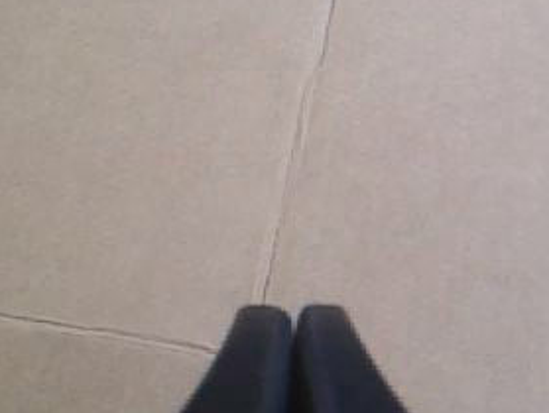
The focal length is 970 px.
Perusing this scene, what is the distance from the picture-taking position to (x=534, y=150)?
0.298 meters

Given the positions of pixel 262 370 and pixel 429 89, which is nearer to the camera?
pixel 262 370

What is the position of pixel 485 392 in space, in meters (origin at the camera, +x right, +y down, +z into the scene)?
(0.055, 0.048, 0.260)

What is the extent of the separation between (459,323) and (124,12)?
0.151 meters

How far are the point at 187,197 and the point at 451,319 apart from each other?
3.28 inches

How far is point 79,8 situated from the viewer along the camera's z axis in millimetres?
325

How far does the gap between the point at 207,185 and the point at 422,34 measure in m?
0.091

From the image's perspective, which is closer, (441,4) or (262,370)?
(262,370)

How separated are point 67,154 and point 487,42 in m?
0.141

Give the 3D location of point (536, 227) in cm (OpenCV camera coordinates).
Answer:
(7.6, 0.6, 28.4)

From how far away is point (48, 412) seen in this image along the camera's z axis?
256mm

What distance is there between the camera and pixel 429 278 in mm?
276

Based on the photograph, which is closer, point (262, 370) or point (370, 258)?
point (262, 370)

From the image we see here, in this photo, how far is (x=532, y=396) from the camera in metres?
0.260

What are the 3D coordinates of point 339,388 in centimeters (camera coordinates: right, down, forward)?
(0.6, 1.8, 9.8)

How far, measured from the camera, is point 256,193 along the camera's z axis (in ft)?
0.949

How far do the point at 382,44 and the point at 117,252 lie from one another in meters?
0.112

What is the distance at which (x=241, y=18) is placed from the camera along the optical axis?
32.4 centimetres

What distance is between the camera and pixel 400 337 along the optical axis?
268 millimetres

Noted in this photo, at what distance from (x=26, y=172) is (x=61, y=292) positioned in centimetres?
4.2

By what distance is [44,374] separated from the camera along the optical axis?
261 mm
